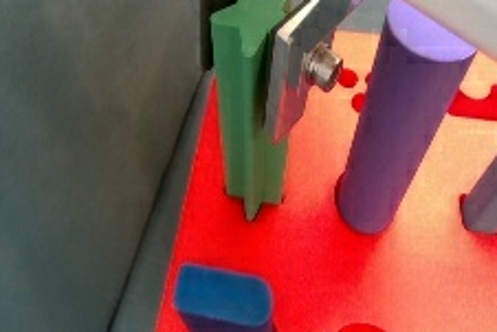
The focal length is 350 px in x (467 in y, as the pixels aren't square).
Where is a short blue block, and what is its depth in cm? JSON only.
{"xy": [232, 308], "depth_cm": 14.1}
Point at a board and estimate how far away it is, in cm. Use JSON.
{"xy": [302, 278], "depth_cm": 18.8}
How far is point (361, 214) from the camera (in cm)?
18.9
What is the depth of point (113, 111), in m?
0.26
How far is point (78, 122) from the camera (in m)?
0.24
